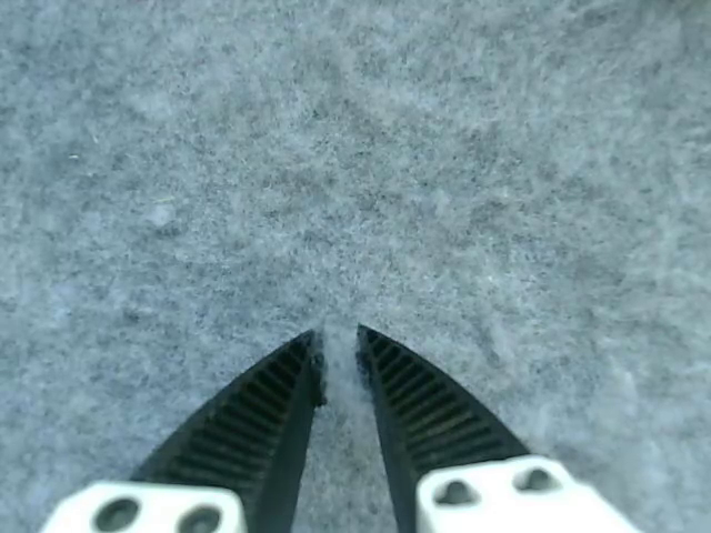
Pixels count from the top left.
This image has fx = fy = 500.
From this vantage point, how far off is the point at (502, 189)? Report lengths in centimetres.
That's 13.0 cm.
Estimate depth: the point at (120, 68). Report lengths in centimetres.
Depth: 13.8 cm.
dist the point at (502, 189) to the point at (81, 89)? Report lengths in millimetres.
It comes to 117 mm.
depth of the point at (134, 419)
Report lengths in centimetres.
About 13.3 cm.
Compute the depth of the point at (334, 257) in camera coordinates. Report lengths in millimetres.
Roughly 132 mm.
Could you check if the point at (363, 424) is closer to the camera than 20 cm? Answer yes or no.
Yes.
